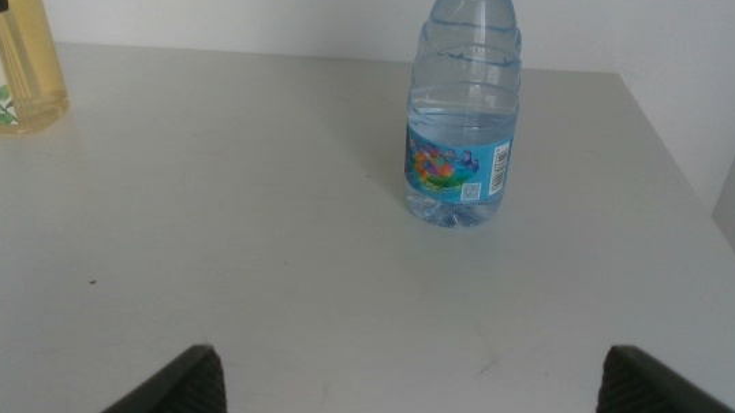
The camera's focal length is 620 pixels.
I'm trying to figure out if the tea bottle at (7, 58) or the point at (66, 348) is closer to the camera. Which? The point at (66, 348).
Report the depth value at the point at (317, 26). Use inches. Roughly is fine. 24 inches.
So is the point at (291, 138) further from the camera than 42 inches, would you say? No.
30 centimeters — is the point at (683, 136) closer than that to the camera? No.
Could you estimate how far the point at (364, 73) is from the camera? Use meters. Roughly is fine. 0.59 meters.
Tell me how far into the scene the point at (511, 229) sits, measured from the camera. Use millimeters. 391 millimeters.
